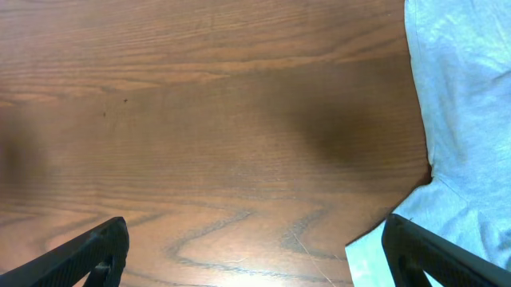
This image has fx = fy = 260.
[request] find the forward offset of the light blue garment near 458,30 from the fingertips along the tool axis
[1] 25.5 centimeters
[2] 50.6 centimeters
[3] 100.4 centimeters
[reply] [1]
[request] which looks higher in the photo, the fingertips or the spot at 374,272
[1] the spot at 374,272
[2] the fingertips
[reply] [2]
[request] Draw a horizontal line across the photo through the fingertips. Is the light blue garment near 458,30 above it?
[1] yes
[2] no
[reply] [1]
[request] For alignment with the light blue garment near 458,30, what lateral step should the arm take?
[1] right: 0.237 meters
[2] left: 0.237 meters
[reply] [1]
